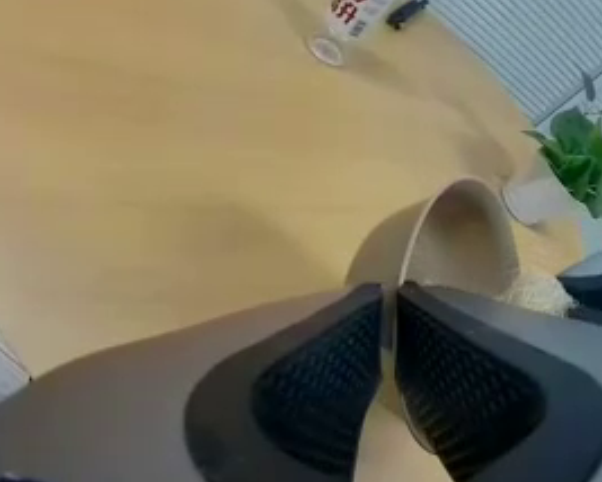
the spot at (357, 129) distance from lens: 0.39 meters
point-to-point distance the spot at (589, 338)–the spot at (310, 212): 0.27 meters
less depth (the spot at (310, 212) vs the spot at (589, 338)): the spot at (589, 338)
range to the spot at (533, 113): 0.85 meters
